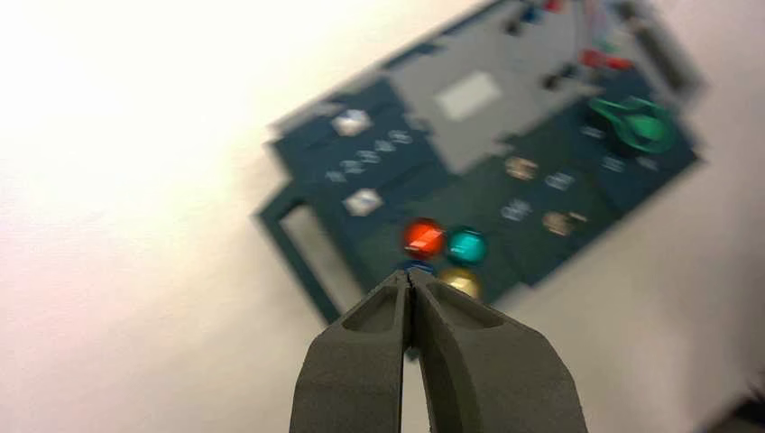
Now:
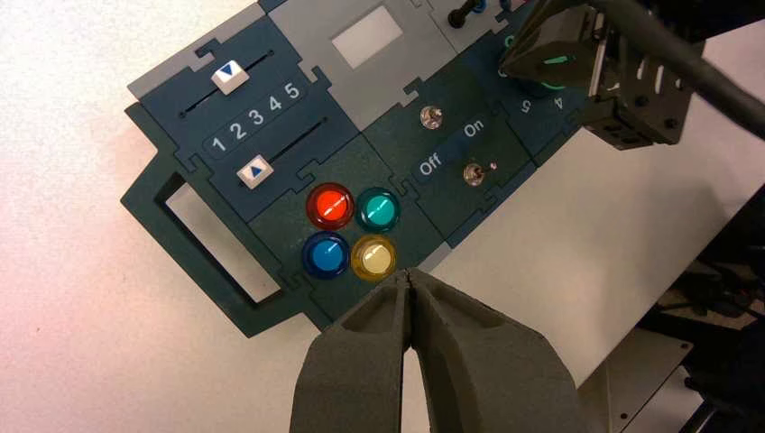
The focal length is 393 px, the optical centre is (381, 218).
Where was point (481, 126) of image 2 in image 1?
[567, 180]
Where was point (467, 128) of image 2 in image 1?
[554, 180]
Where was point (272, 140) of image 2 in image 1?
[379, 177]
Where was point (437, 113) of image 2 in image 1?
[526, 164]
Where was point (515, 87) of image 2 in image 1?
[605, 147]
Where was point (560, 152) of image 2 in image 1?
[647, 212]
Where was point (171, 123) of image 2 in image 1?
[297, 156]
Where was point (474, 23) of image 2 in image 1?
[567, 88]
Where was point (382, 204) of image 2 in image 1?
[470, 241]
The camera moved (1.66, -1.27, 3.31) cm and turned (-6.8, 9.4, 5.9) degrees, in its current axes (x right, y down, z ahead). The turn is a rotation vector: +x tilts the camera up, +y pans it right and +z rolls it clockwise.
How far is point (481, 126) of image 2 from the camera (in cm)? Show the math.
In image 1: (567, 180)
Lens distortion: small
Corrected for the turn = (567, 180) rotated by (6.8, -9.4, -5.9) degrees = (489, 121)
Disparity in x = 489 - 481 = 8 px, too small to triangulate
Estimated depth ~ 30.0 cm
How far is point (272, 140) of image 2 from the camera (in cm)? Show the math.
In image 1: (379, 177)
Lens distortion: small
Corrected for the turn = (379, 177) rotated by (6.8, -9.4, -5.9) degrees = (306, 132)
Disparity in x = 306 - 272 = 34 px
Pixels from centre = 306 - 381 = -75 px
Depth = (focal length * move right - pixels from centre * move ahead) / disparity = (393 * 1.66 - (-75) * 3.31) / 34 = (652.38 - (-248.25)) / 34 = 900.63 / 34 = 26.5 cm
